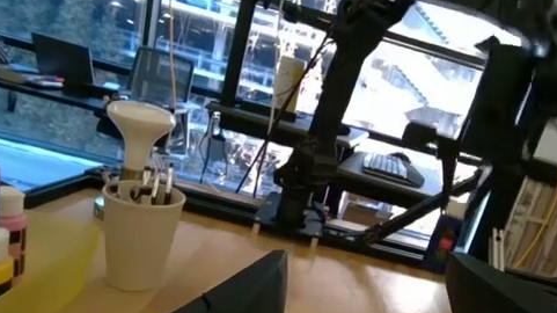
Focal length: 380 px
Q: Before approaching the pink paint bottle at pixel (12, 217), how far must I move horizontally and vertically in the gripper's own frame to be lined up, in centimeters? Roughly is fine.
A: 30 cm to the left, 7 cm down
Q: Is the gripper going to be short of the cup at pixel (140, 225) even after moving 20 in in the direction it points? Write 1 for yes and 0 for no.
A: 0
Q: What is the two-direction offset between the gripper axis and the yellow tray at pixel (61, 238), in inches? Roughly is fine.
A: 11 in to the left, 4 in down
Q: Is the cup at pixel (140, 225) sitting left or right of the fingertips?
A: left
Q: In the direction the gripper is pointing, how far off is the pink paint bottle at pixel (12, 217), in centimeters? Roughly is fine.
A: about 22 cm
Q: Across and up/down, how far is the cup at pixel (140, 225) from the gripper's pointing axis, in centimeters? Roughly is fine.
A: 21 cm to the left, 10 cm down
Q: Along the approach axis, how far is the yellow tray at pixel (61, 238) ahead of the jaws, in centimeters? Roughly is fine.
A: about 25 cm
